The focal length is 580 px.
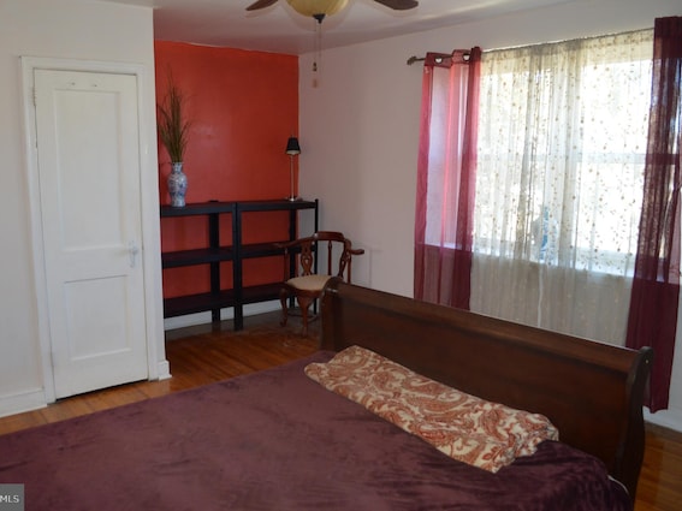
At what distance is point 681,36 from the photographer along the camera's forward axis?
3.00 meters

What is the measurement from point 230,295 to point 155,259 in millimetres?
1285

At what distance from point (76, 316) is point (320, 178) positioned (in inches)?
103

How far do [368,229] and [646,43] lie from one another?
98.4 inches

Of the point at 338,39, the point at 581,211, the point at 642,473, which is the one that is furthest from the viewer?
the point at 338,39

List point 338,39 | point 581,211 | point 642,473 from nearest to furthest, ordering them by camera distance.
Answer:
point 642,473 < point 581,211 < point 338,39

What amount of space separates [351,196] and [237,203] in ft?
3.30

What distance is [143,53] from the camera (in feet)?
12.0

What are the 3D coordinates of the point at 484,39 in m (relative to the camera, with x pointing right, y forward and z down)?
(0.97, 3.98, -1.47)

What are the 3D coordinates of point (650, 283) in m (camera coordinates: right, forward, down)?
(1.68, 3.22, 0.15)

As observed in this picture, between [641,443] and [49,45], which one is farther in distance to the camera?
[49,45]

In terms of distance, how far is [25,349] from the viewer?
3.47 metres

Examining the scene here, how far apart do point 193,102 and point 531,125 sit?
277 centimetres

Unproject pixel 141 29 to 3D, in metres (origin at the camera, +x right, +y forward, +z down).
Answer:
(-1.25, 3.61, -1.41)

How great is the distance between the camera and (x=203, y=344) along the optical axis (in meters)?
4.71

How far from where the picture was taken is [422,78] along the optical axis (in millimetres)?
4369

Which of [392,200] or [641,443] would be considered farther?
[392,200]

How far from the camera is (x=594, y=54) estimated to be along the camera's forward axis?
11.0ft

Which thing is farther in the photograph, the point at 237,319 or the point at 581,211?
the point at 237,319

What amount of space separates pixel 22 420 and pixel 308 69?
3.76 meters

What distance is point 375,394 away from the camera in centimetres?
237

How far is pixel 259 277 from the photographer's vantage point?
5.59 meters

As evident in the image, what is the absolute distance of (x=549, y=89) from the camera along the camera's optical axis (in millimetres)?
3573
